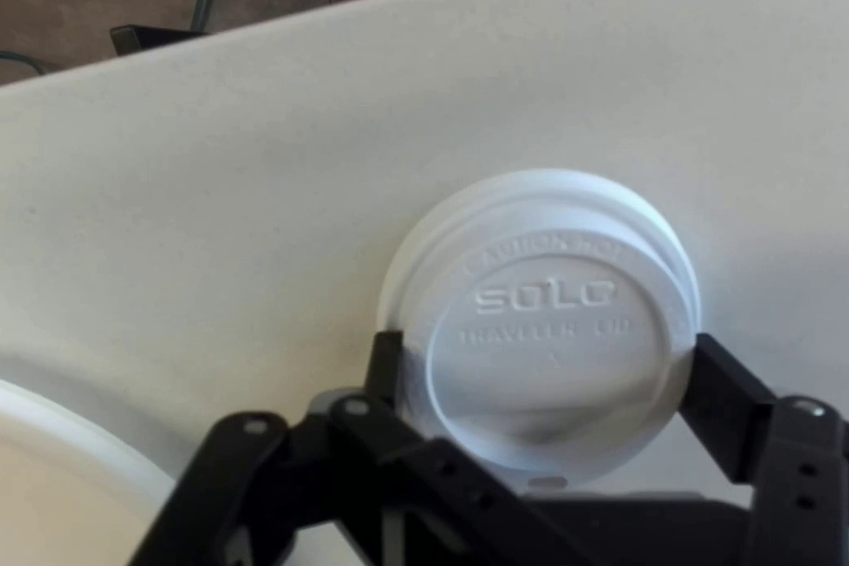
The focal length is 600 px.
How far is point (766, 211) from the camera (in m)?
0.159
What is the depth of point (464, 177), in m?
0.154
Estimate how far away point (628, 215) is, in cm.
14.6
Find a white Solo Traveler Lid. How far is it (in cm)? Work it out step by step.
Location: (546, 327)
Edge pixels: (405, 240), (680, 401)
Apparent span = sqrt((680 - 405)^2 + (401 - 240)^2) = 319 px
True span ≈ 8.3 cm
Depth = focal length * true span / apparent span = 600 * 8.3 / 319 = 15.6 cm
